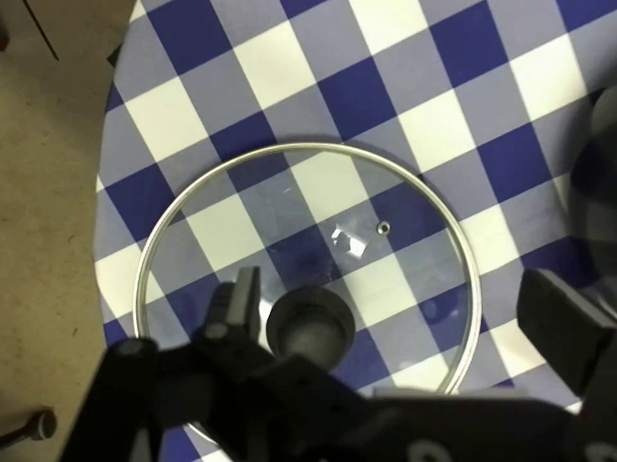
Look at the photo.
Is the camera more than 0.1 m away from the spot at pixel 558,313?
Yes.

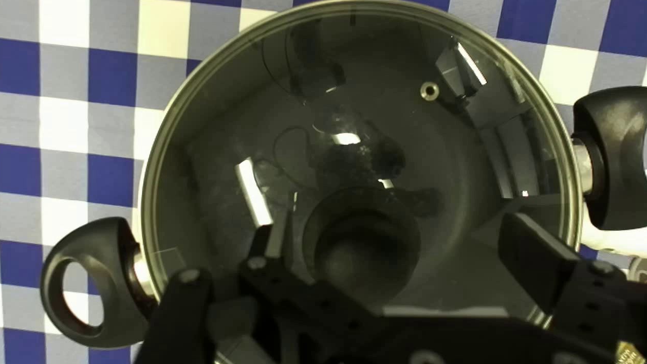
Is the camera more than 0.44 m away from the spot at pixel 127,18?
No.

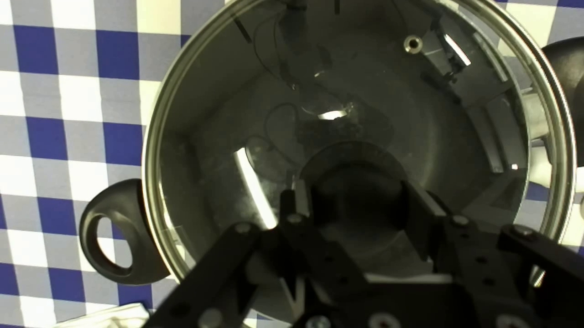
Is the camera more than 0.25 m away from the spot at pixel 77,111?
Yes.

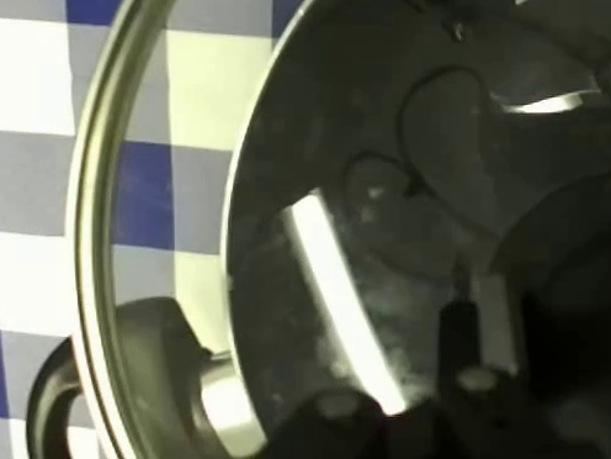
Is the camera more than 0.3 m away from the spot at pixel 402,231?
No.

